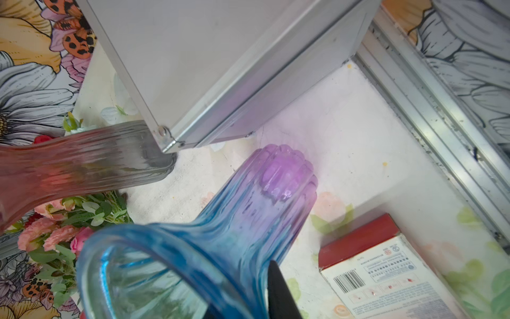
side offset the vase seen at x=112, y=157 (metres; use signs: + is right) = -0.187
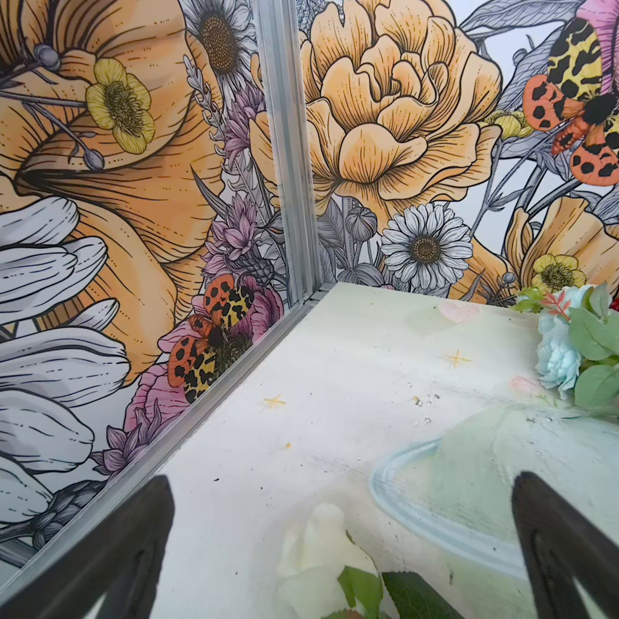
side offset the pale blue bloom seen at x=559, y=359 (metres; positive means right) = +0.182
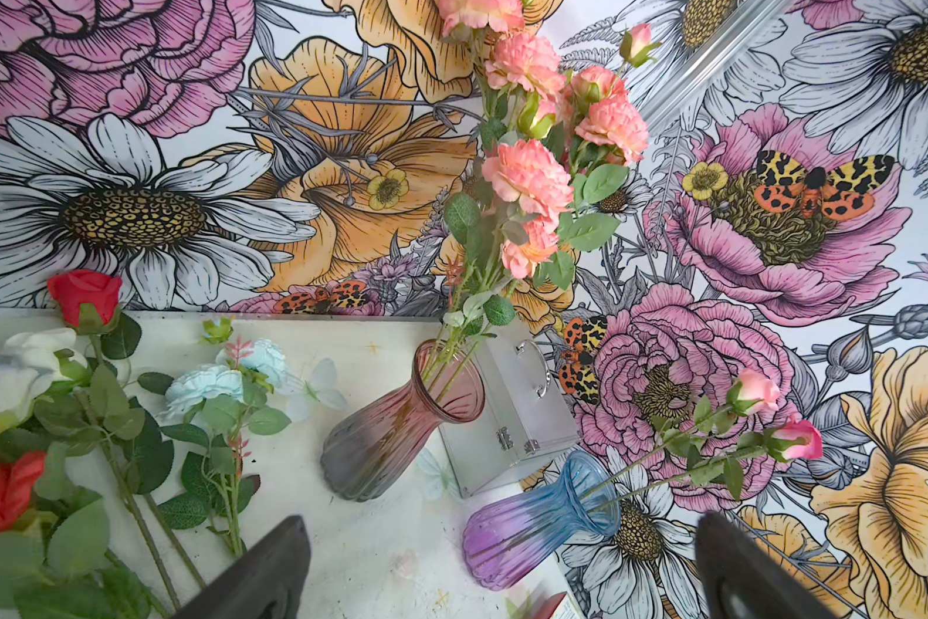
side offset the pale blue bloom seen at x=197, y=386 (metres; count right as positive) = -0.319
